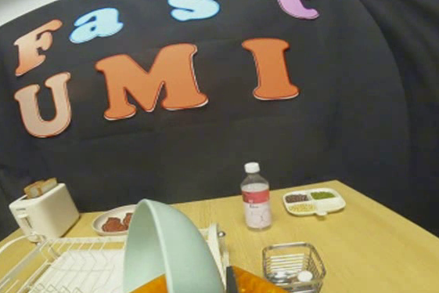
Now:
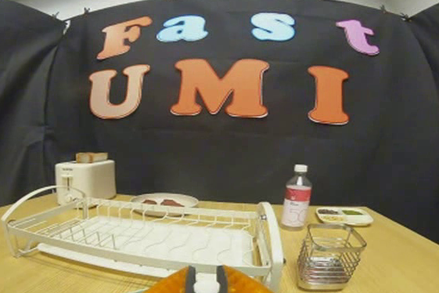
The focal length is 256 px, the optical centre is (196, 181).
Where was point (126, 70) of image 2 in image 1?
[48, 82]
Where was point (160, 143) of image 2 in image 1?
[104, 153]
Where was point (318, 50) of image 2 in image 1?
[250, 22]
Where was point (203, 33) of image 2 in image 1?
[118, 25]
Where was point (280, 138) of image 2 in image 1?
[228, 123]
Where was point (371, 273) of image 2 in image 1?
[343, 277]
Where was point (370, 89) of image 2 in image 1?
[316, 56]
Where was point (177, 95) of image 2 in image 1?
[106, 98]
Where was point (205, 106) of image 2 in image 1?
[139, 104]
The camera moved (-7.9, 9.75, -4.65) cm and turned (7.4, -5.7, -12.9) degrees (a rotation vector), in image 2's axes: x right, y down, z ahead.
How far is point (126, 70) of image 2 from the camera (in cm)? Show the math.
In image 1: (48, 82)
Lens distortion: too large to triangulate
Estimated depth: about 87.4 cm
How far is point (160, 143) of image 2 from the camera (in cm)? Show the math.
In image 1: (104, 153)
Lens distortion: too large to triangulate
Estimated depth: about 88.9 cm
